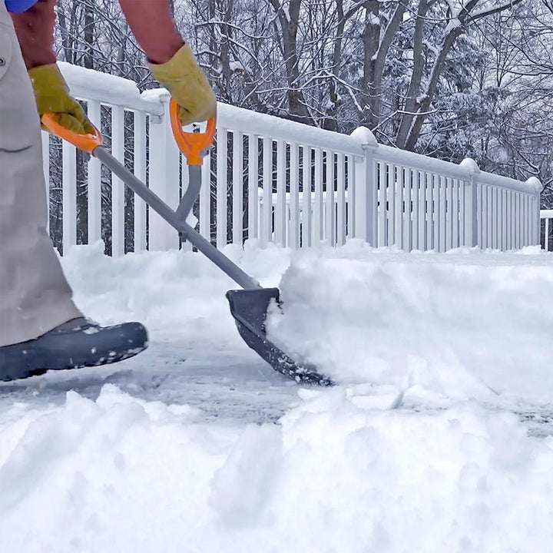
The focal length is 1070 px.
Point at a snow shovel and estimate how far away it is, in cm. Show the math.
Location: (251, 291)
Edge pixels: (48, 114), (318, 383)
Size in pixels = √((318 − 48)² + (383 − 114)²) = 381 px
Physical size ≈ 94.0 cm
Depth = focal length × physical size / size in pixels = 1070 × 94.0 / 381 = 264.0 cm
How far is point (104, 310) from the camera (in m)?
3.159
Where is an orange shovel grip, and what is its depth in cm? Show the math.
Location: (191, 139)
Edge pixels: (169, 104), (203, 154)
Size in pixels = √((203 − 169)² + (154 − 104)²) = 60 px
Physical size ≈ 15.4 cm
Depth = focal length × physical size / size in pixels = 1070 × 15.4 / 60 = 274.6 cm
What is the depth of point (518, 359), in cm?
242.7
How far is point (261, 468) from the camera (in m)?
1.806
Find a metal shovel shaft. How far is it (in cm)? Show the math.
Location: (176, 221)
Edge pixels: (94, 149), (257, 289)
Size in pixels = √((257 − 94)² + (289 − 149)²) = 215 px
Physical size ≈ 54.6 cm
Depth = focal length × physical size / size in pixels = 1070 × 54.6 / 215 = 271.7 cm
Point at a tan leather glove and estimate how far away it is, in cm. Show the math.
Location: (187, 86)
Edge pixels: (170, 58), (206, 120)
Size in pixels = √((206 − 170)² + (120 − 58)²) = 72 px
Physical size ≈ 16.8 cm
Depth = focal length × physical size / size in pixels = 1070 × 16.8 / 72 = 249.7 cm
